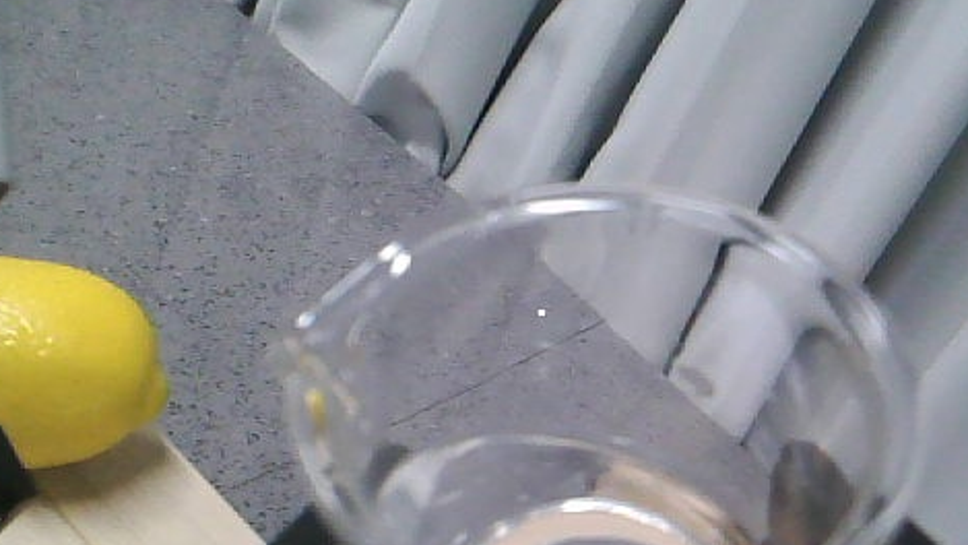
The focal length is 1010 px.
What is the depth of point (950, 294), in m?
0.554
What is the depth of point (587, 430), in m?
0.149
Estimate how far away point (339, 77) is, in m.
0.732
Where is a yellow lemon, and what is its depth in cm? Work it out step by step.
Pixel: (48, 351)
Edges: (51, 263), (51, 465)
Size in the image = 465 - 263 = 202 px
Actual size ~ 6.3 cm
Depth = focal length * actual size / size in the image = 1010 * 6.3 / 202 = 31.5 cm
